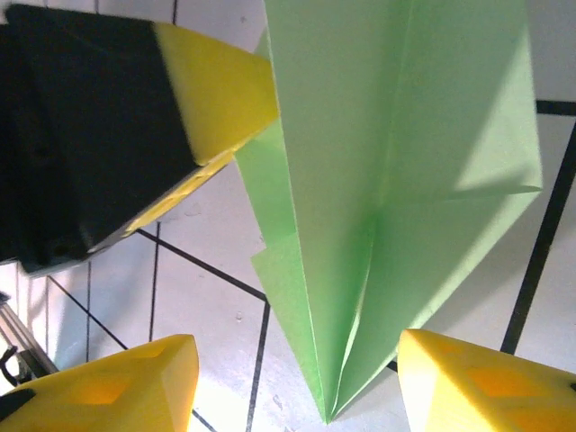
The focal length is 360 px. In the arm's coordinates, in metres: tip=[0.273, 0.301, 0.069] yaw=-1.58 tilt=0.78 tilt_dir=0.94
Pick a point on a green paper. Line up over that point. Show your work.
Green paper: at (397, 166)
Going straight down, the gripper lands at: (378, 306)
Error right in the picture ≈ 0.009 m
Error up in the picture ≈ 0.051 m
Picture right, in the arm's axes = (cos(yaw), sin(yaw)) = (cos(-1.58), sin(-1.58)) = (-0.009, -1.000)
Picture up, in the arm's axes = (-sin(yaw), cos(yaw)) = (1.000, -0.009)
Move = error right · picture right + error up · picture up = 0.009 · (-0.009, -1.000) + 0.051 · (1.000, -0.009) = (0.051, -0.009) m
Target = tip + move = (0.273, 0.301) + (0.051, -0.009) = (0.324, 0.292) m
Length of the move = √(0.051² + (-0.009)²) = 0.052 m
Already lined up (within 0.02 m)? 0.052 ≥ 0.02, so no
